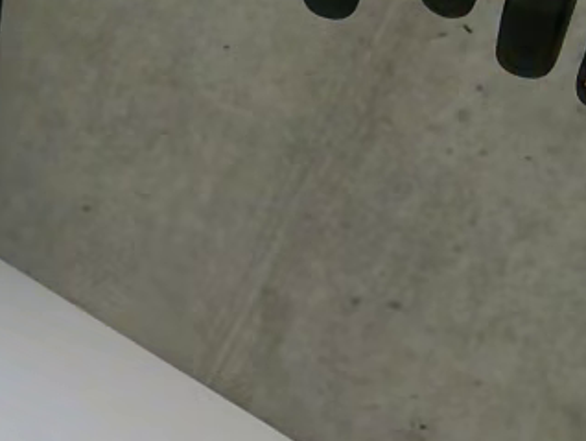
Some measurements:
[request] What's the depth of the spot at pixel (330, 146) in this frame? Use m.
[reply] 0.715 m
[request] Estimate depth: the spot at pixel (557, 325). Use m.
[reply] 0.644 m
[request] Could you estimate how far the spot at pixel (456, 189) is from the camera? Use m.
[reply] 0.677 m
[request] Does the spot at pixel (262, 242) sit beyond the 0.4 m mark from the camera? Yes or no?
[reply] yes
